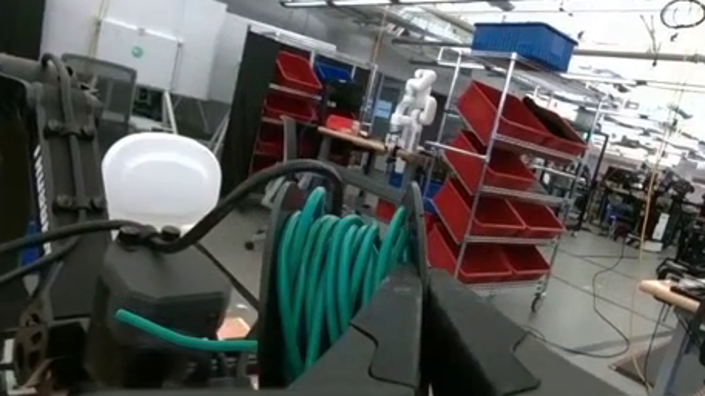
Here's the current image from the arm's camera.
**In this picture, how far from the camera is point (192, 63), in m? Digits only.**
4.77

**In this image, which is closer: point (536, 327) or point (119, 53)?**
point (536, 327)

**Along the viewing direction, how far away is point (276, 8), in m? Digits only.**
5.53

**Find the depth of point (634, 390). Use m. Digits only.**
2.76

**Is the distance from the camera to point (619, 97) greater than the distance to point (425, 275)?**
Yes.

